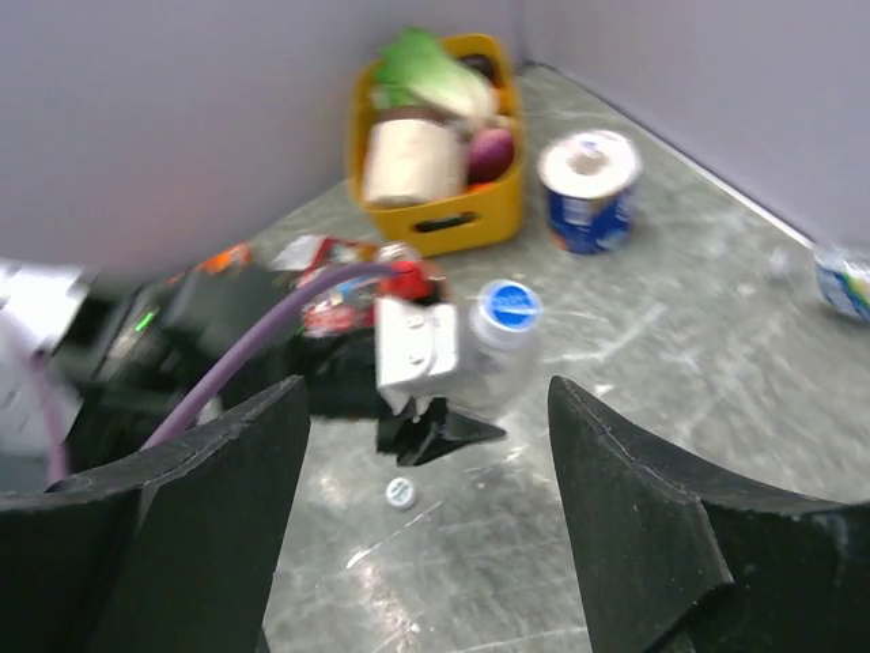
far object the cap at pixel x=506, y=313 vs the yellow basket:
The yellow basket.
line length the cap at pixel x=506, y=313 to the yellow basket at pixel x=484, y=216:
383 mm.
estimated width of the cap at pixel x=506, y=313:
32 mm.
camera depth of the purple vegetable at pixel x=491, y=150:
634 mm.
